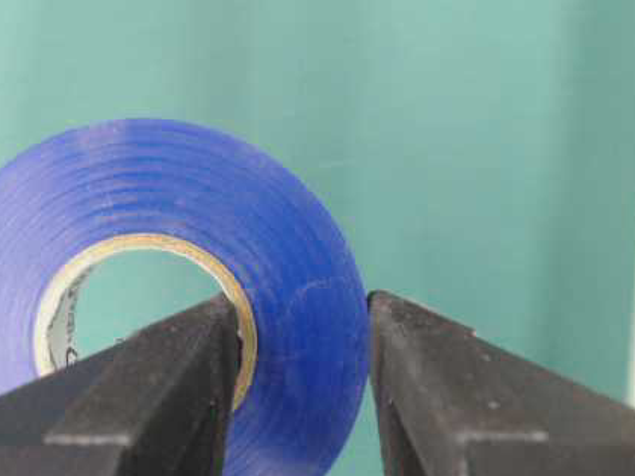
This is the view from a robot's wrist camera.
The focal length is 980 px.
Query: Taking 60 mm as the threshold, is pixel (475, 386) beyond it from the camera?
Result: Yes
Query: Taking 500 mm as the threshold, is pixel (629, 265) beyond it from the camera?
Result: No
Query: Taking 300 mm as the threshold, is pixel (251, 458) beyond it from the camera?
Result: No
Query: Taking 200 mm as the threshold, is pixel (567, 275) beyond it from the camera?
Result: Yes
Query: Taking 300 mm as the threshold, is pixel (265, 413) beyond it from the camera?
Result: No
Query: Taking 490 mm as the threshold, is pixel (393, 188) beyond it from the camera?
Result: No
